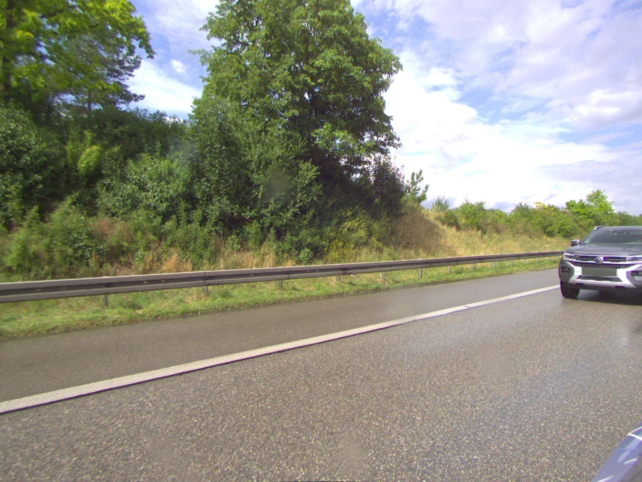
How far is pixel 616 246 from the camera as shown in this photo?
897cm

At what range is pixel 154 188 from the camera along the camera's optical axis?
12.2 meters

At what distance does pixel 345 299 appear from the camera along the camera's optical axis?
965 centimetres

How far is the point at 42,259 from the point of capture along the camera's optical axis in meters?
9.15

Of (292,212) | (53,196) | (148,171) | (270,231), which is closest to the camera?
(53,196)

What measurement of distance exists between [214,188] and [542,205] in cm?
4892

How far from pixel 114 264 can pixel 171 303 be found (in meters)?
3.21

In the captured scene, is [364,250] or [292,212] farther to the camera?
[364,250]

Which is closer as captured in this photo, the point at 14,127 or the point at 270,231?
the point at 14,127

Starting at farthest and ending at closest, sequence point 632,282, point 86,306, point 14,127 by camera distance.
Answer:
point 14,127 > point 632,282 > point 86,306

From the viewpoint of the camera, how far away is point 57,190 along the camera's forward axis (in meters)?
10.9

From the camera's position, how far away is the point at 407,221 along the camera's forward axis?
2347 cm

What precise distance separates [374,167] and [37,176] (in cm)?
1644

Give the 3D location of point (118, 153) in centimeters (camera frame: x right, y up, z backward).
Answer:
(-670, 280, -1317)

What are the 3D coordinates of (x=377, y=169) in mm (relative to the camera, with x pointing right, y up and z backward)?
(3175, 3849, -22390)

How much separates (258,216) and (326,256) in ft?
9.59

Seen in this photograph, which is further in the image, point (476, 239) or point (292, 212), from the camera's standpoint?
point (476, 239)

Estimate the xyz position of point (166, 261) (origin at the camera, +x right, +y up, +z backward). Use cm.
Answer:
(-424, -55, -1096)

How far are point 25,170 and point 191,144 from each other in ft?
15.1

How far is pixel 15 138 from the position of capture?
989 centimetres

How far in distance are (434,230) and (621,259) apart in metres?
16.1

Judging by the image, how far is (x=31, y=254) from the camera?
8.97 meters

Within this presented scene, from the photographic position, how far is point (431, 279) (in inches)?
525
